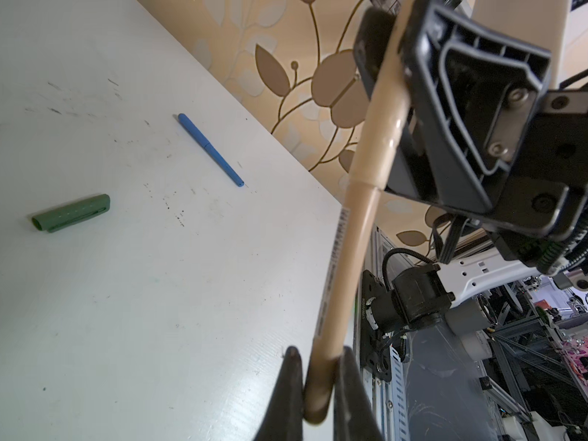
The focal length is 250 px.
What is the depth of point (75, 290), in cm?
20.7
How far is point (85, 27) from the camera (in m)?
0.357
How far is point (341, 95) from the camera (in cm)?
57.1
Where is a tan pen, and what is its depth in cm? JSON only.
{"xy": [348, 244], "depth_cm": 7.3}
